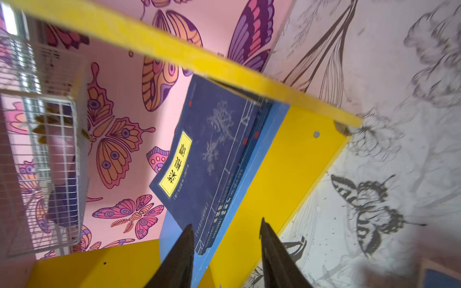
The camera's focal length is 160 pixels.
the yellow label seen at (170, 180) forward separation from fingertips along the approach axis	13 cm
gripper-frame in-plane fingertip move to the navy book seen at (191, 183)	4 cm left; 6 cm down
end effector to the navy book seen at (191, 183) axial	10 cm
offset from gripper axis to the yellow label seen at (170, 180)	8 cm left; 7 cm down
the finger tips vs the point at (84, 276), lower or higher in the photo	higher
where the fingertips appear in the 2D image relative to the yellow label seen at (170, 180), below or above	below
